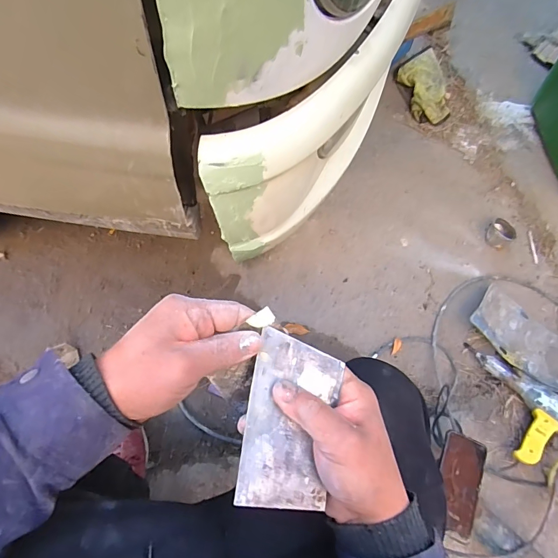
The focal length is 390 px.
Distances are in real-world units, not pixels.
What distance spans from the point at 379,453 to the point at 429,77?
124.1cm

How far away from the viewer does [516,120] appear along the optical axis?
1140 mm

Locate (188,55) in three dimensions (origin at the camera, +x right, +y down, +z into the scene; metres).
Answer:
(-0.066, -0.162, 0.279)

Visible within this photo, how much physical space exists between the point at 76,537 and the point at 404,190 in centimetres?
99.4

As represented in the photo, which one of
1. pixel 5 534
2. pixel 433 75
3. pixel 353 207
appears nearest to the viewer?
pixel 5 534

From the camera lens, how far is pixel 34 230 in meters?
0.945

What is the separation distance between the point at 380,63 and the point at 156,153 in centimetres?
29.1

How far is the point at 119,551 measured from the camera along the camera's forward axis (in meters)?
0.329

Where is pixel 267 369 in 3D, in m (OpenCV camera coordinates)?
(-0.010, 0.075, 0.316)

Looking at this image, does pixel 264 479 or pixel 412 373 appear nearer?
pixel 264 479

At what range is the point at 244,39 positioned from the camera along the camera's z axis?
10.86 inches

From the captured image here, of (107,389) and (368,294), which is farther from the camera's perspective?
(368,294)

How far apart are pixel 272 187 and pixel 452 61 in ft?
3.739

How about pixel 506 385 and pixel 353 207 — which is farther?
pixel 353 207

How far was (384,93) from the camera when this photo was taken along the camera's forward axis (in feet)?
3.905

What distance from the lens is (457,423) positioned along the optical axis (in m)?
0.778

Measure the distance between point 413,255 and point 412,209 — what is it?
135 millimetres

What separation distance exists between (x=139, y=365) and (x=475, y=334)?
2.747 ft

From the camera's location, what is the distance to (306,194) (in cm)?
53.1

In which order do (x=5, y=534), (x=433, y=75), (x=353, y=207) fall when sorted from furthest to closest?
(x=433, y=75)
(x=353, y=207)
(x=5, y=534)

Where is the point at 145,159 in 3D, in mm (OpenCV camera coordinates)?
(-128, -114, 370)

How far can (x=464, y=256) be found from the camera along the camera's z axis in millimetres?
984

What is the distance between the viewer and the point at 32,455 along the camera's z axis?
245 mm
